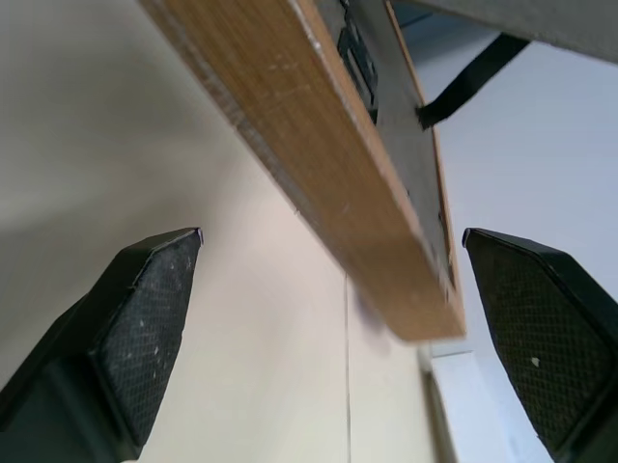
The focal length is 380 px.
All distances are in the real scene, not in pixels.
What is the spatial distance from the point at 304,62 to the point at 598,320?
2.56 inches

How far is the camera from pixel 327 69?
0.233 ft

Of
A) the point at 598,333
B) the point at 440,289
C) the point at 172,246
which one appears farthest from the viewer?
the point at 440,289

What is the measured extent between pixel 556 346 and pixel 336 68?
0.213 feet

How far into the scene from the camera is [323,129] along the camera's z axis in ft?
0.260

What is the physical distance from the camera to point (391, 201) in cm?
9.2

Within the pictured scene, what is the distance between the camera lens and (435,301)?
0.117 m

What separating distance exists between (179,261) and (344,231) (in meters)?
0.041

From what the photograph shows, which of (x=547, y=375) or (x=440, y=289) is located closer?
(x=547, y=375)

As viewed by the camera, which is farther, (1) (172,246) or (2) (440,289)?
(2) (440,289)

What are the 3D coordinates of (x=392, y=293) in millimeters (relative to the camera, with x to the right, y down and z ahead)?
(27, 19, 115)

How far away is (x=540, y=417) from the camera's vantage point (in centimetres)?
7.0

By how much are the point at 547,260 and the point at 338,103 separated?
50 millimetres

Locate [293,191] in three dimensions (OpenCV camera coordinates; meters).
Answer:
(-0.003, -0.010, 0.091)

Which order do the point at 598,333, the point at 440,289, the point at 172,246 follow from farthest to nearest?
the point at 440,289, the point at 172,246, the point at 598,333

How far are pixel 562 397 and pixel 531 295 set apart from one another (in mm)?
18

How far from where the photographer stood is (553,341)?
66 millimetres

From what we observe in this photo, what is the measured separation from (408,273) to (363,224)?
24 mm

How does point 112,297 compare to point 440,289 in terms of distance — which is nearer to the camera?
point 112,297

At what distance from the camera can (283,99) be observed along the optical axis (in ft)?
0.247

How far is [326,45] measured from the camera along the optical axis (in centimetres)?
7.3

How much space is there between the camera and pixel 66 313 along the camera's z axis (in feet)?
0.203

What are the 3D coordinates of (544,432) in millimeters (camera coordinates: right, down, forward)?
(44, 37, 69)
